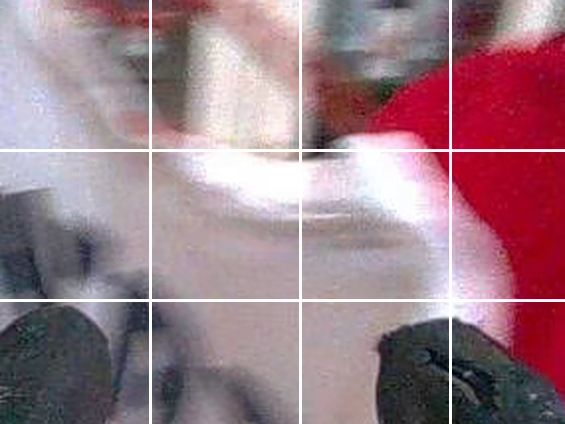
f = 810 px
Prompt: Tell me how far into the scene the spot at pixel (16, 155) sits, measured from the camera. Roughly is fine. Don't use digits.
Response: Sixteen inches

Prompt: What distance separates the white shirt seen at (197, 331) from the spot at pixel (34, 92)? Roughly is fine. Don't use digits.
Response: Five inches

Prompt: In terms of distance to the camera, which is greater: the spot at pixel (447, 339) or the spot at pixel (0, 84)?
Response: The spot at pixel (0, 84)

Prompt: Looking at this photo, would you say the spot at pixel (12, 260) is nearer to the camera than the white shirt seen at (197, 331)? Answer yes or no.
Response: No

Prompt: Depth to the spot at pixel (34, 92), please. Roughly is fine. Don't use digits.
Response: Fifteen inches

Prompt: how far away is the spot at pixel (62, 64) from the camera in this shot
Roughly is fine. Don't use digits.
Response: Fourteen inches

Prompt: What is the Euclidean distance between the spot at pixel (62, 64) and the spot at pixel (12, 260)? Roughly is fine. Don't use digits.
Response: Five inches

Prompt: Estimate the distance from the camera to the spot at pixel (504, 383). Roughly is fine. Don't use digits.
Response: Three inches

